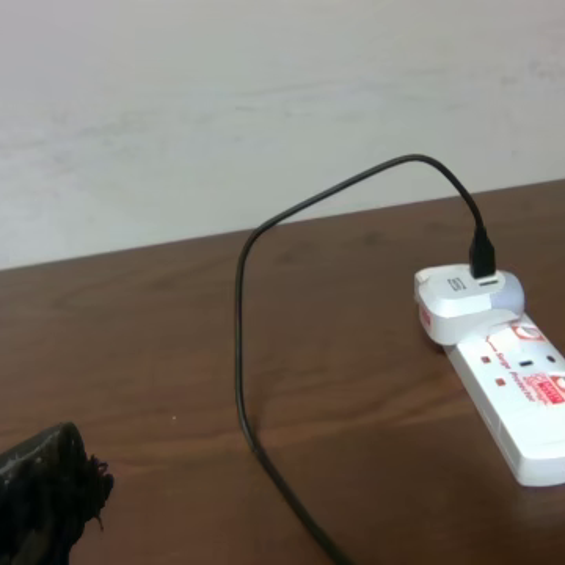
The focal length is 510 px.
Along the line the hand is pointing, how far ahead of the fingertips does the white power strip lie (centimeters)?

16.1

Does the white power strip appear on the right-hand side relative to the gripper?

Yes

